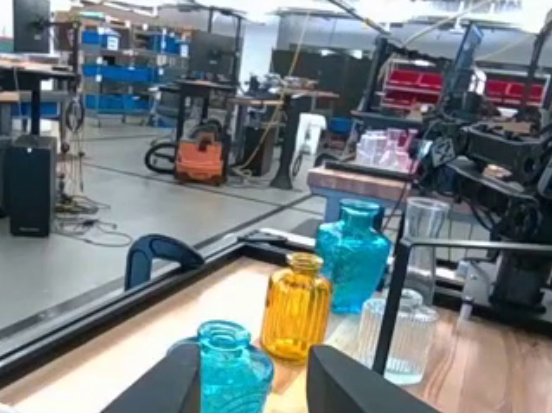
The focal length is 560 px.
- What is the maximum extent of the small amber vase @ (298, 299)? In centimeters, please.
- roughly 10.2 cm
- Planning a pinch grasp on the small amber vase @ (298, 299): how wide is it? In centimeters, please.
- roughly 6.0 cm
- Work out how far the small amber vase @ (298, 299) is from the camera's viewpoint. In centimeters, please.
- roughly 51.9 cm
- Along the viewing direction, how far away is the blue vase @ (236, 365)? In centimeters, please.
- roughly 34.0 cm
